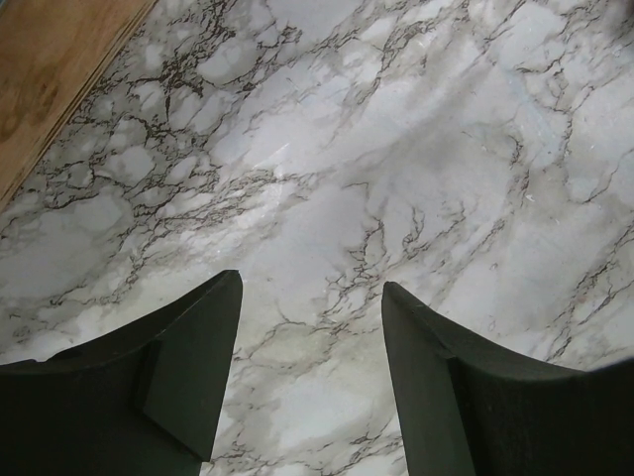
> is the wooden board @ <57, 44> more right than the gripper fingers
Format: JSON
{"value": false}
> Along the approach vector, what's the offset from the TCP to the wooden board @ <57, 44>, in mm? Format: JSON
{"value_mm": 161}
